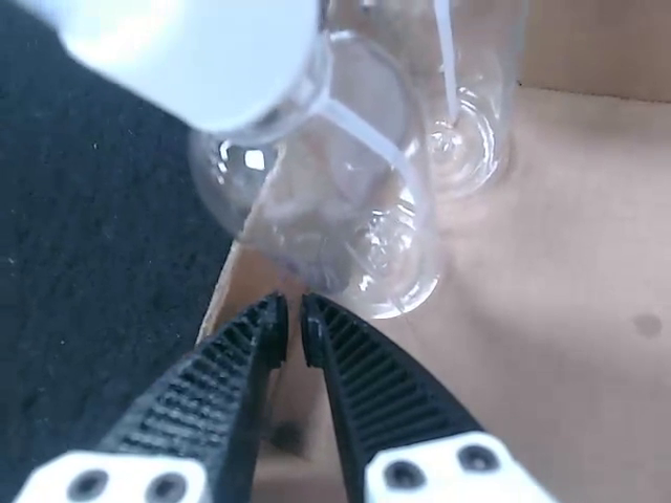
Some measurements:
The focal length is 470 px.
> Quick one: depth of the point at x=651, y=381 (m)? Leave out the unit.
0.13
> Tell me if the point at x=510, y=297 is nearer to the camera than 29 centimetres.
Yes
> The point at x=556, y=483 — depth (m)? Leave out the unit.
0.13
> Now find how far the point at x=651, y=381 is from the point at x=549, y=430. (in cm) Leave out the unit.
3
